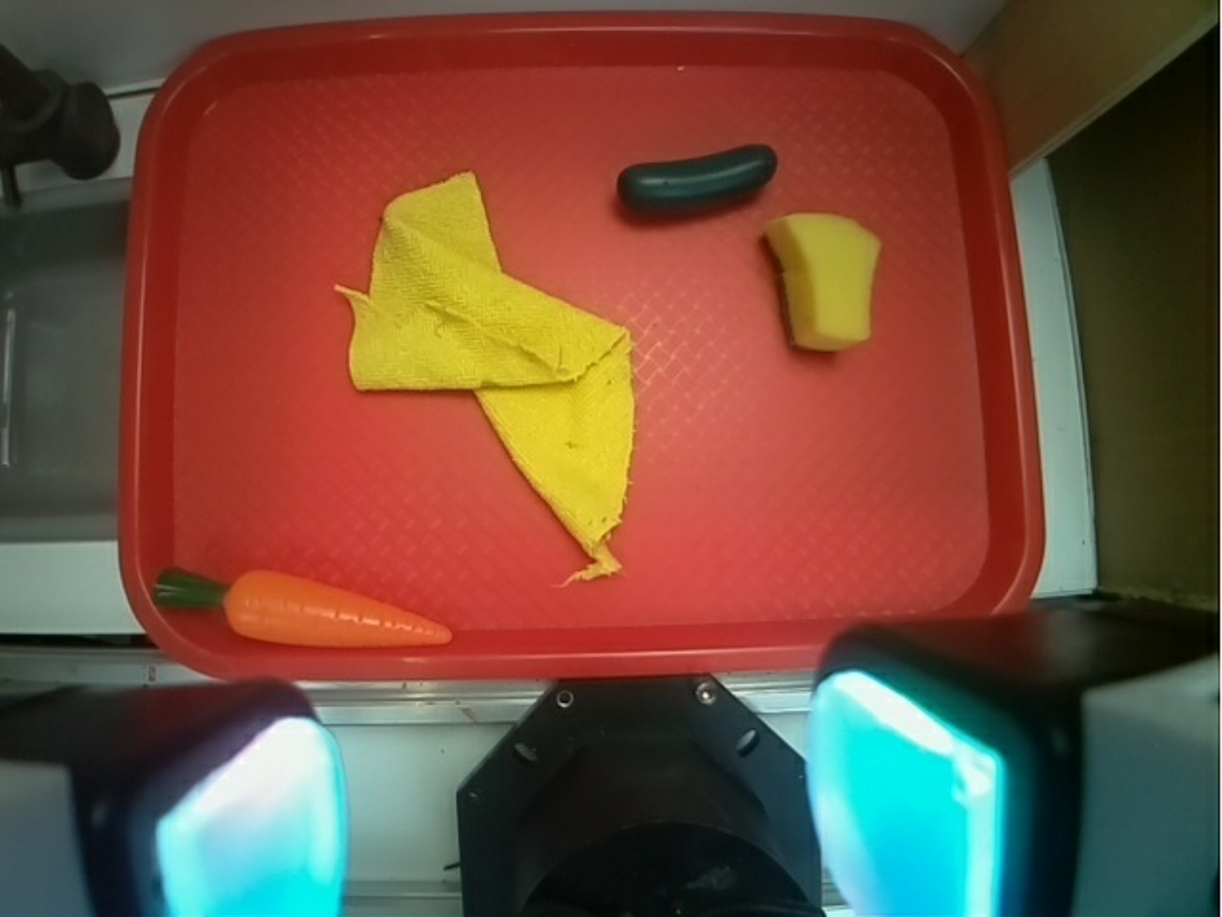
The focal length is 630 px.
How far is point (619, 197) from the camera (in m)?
0.291
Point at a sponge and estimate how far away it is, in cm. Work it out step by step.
Position in the image: (831, 277)
Edges: (823, 214), (823, 350)
Size in pixels = 350 − 214 = 136 px
Physical size ≈ 5.8 cm
Distance from the camera = focal length × physical size / size in pixels = 630 × 5.8 / 136 = 26.9 cm
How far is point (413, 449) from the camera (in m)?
0.279
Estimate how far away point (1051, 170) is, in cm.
30.5
